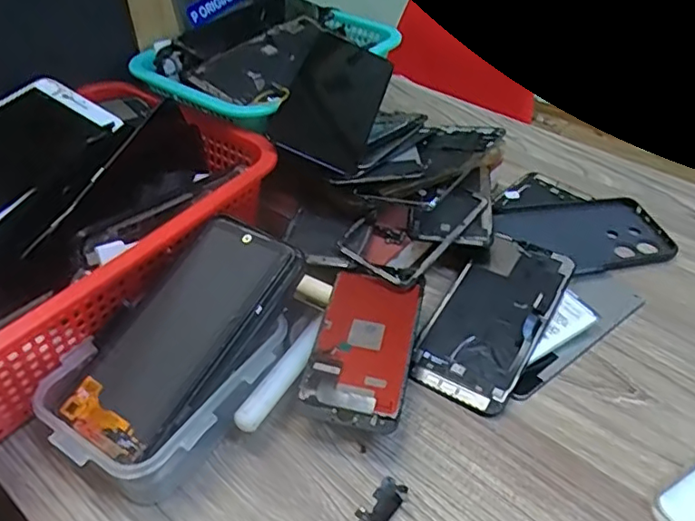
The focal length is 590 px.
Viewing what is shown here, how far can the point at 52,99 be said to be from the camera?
434mm

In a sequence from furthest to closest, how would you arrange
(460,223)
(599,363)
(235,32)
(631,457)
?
(235,32) > (460,223) > (599,363) > (631,457)

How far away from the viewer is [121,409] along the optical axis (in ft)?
1.065

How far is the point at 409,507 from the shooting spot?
0.336 metres

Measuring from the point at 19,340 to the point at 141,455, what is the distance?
90 millimetres

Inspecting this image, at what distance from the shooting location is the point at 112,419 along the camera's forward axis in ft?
1.054

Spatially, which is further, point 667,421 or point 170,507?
point 667,421

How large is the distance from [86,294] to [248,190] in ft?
0.459

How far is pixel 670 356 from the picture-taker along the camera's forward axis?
1.386 ft

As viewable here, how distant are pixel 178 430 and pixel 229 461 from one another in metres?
0.054

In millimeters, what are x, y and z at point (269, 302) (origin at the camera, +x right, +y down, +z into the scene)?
(-47, 25, 353)

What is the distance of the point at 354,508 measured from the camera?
33.6 centimetres

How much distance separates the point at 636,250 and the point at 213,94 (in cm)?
37.7

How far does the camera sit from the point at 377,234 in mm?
459

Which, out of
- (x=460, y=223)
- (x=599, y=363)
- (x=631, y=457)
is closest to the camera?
(x=631, y=457)

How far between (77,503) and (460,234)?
31.6 centimetres

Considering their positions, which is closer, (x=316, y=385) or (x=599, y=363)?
(x=316, y=385)

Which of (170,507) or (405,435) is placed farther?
(405,435)

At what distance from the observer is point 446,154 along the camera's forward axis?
50.7cm

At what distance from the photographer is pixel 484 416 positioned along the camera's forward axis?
380 mm

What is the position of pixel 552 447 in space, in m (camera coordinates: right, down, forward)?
(0.128, 0.117, 0.367)

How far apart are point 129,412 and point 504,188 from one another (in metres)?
0.395

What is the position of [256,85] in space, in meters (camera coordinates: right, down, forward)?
(-0.075, -0.144, 0.482)
